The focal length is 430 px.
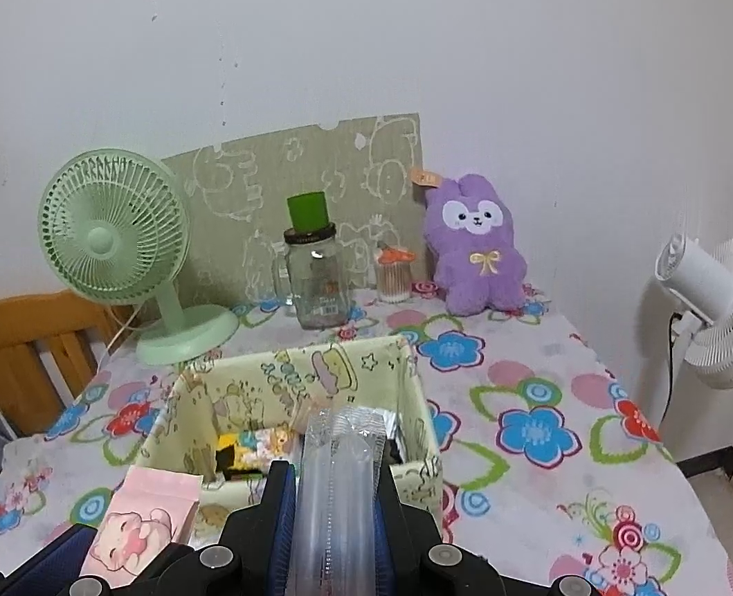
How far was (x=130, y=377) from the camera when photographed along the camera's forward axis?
1.775ft

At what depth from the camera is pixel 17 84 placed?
53.2cm

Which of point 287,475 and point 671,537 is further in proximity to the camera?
point 671,537

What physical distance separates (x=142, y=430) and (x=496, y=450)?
0.38 m

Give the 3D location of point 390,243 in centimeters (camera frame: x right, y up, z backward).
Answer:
(4.1, 9.1, -70.6)

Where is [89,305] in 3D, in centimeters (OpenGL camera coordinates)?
(-51.1, 0.4, -67.6)

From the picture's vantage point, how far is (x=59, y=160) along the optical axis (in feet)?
1.99

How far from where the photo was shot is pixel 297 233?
0.56 meters

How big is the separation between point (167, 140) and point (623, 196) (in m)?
0.80

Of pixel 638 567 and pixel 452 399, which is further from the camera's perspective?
pixel 452 399

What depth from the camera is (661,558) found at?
0.687ft

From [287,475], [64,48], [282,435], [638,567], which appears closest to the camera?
[287,475]

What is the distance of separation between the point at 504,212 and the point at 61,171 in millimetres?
608

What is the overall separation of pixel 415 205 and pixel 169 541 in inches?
24.91

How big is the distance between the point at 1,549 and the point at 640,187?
1.08 m

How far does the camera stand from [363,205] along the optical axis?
2.235 feet

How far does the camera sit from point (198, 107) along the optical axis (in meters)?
0.60

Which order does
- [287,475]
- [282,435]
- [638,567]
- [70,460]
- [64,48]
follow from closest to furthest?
[287,475] → [638,567] → [282,435] → [70,460] → [64,48]

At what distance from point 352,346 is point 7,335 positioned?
0.85 meters

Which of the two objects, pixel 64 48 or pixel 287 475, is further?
pixel 64 48

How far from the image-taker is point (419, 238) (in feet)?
2.31

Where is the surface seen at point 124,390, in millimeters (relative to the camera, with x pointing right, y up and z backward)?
(-333, -119, -509)

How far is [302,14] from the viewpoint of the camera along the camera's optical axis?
1.821 ft
